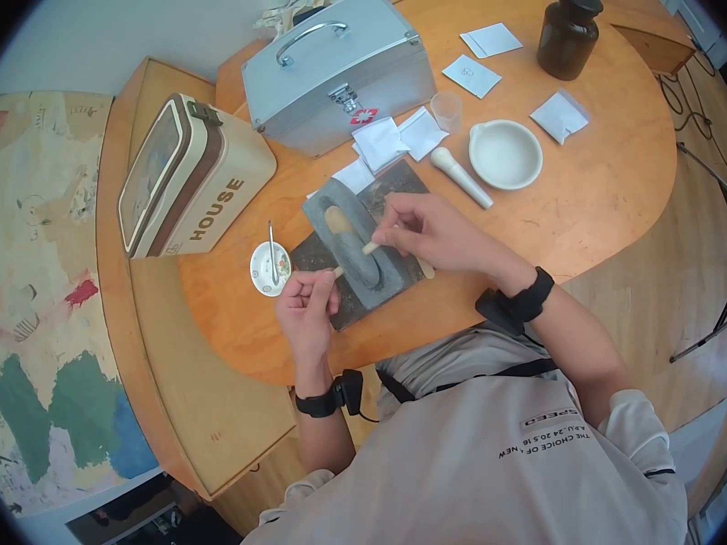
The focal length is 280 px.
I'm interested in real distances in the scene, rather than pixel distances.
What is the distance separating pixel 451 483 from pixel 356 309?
270mm

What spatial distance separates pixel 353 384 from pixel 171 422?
1.969 feet

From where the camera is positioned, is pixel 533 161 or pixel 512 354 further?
pixel 512 354

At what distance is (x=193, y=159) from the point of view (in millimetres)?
311

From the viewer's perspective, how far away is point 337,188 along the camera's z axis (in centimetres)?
34.2

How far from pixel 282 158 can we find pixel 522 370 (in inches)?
21.68

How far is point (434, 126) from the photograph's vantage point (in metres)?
0.363

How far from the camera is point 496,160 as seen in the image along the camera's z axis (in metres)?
0.310

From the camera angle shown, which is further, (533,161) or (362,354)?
(362,354)

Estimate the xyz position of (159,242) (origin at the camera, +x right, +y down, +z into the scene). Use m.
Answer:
(-0.364, -0.055, 0.400)

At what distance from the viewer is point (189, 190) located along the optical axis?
1.164 ft

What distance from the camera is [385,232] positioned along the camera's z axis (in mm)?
293

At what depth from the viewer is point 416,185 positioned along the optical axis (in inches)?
13.94

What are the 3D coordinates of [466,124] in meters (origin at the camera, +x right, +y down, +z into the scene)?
(0.150, -0.219, 0.349)

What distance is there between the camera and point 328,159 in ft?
1.435

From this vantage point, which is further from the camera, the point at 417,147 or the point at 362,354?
the point at 362,354

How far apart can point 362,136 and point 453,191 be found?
16.3 centimetres

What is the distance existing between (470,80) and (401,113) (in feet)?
0.425

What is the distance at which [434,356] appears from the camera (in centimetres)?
45.2

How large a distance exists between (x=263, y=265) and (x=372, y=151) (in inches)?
10.87

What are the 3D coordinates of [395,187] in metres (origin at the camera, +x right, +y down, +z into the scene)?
(0.043, -0.115, 0.363)

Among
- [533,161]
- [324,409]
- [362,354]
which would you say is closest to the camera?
[533,161]

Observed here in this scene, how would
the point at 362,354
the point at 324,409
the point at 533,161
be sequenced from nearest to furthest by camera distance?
the point at 533,161, the point at 324,409, the point at 362,354
